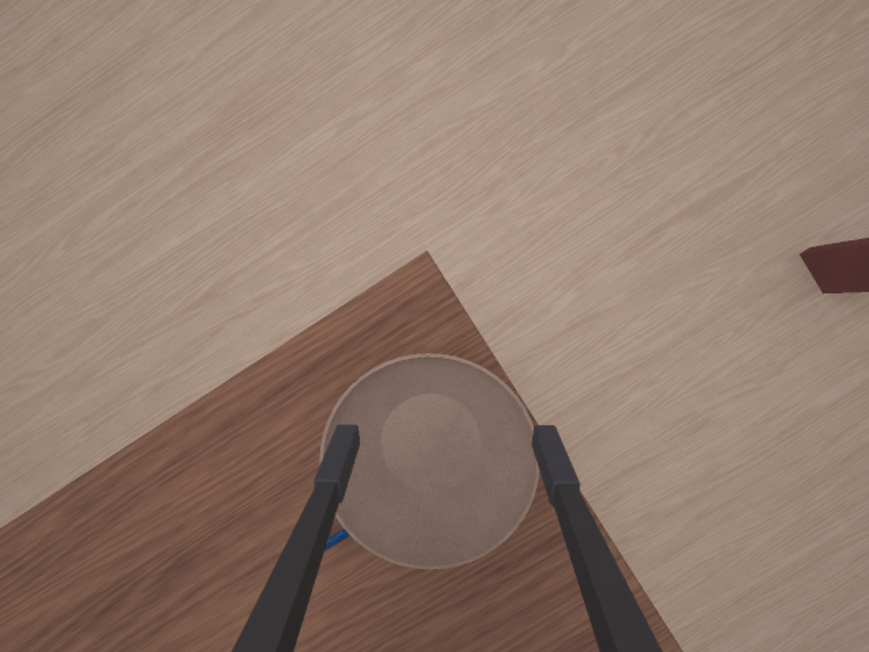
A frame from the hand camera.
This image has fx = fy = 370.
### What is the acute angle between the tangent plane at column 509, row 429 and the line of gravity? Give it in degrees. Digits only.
44

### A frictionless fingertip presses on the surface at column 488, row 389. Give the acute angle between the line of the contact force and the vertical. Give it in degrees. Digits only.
50

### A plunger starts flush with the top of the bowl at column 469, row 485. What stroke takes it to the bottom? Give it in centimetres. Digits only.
4.0

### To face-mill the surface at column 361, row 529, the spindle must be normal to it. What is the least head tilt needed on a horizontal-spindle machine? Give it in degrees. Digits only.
31

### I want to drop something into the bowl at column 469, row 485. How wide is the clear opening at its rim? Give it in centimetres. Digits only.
15.7

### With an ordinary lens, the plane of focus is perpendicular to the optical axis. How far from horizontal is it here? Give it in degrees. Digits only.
3

